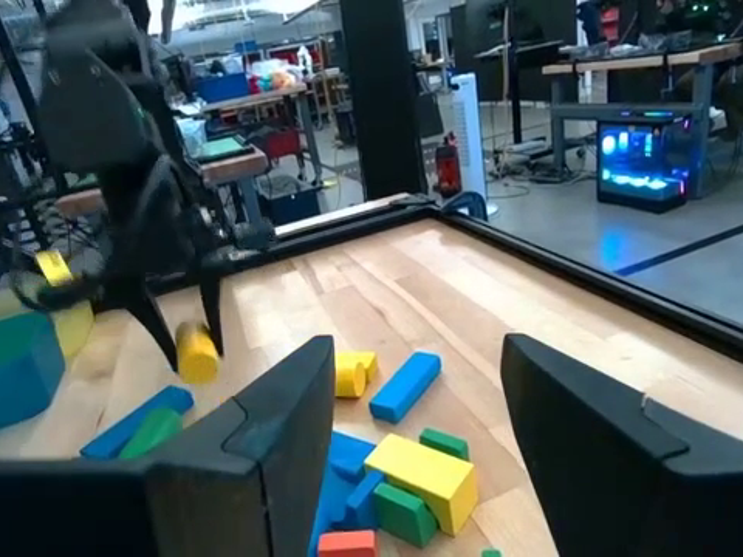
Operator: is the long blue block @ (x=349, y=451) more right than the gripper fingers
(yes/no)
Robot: no
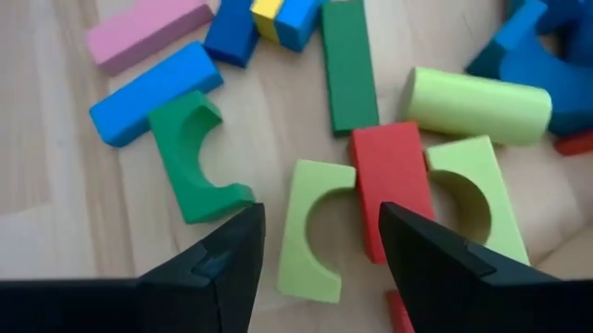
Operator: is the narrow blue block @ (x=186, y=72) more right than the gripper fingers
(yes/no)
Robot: no
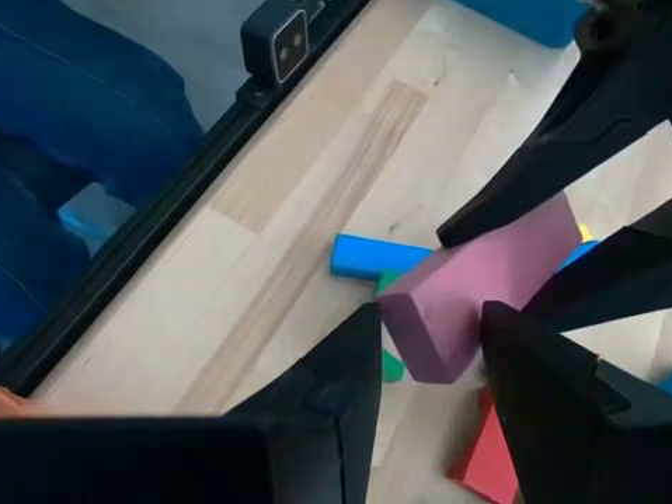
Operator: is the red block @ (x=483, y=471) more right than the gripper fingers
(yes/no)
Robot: yes
